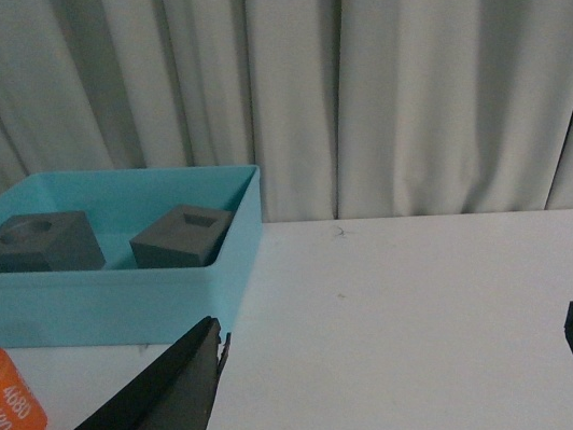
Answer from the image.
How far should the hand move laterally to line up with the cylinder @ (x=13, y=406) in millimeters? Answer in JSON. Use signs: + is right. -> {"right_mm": -266}
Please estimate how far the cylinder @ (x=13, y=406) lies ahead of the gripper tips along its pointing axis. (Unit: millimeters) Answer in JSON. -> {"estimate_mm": 140}
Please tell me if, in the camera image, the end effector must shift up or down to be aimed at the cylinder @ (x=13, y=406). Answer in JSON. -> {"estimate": "down"}
